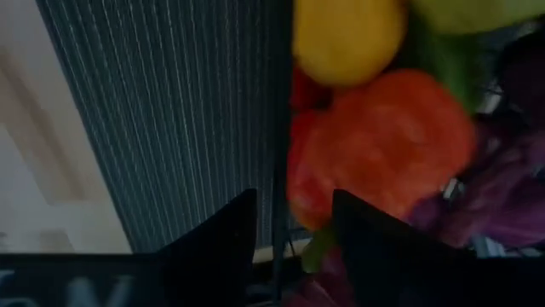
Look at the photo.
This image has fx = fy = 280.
If you compare the lemon at (345, 38) and the orange pepper at (383, 145), the one nearest the gripper jaws is the orange pepper.
